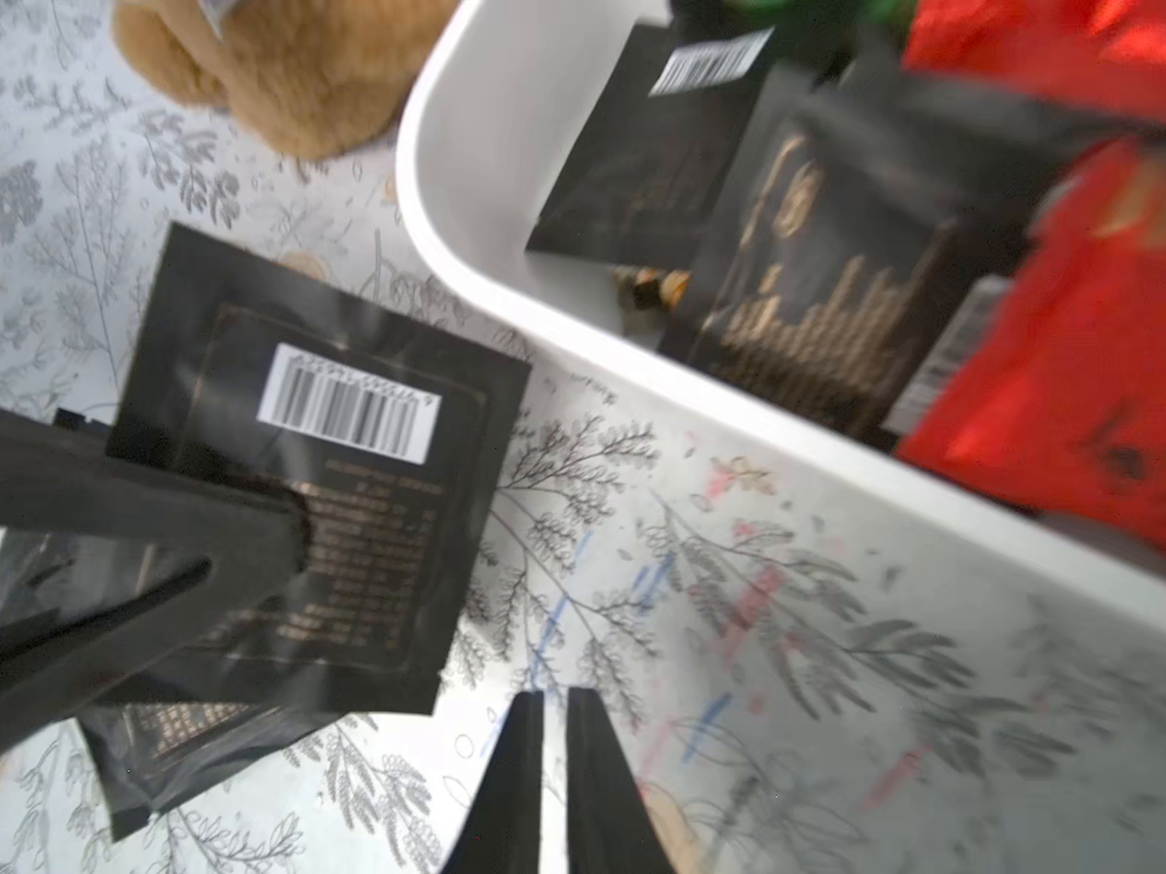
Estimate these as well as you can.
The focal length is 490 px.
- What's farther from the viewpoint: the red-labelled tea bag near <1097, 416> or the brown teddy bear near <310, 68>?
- As for the red-labelled tea bag near <1097, 416> and the brown teddy bear near <310, 68>, the farther away is the brown teddy bear.
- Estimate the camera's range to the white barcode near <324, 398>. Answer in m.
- The estimated depth of the white barcode near <324, 398> from the camera is 0.107 metres.
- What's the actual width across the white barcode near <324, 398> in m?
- The breadth of the white barcode near <324, 398> is about 0.016 metres.
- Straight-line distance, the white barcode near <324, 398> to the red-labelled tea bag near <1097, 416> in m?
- The Euclidean distance from the white barcode near <324, 398> to the red-labelled tea bag near <1097, 416> measures 0.142 metres.
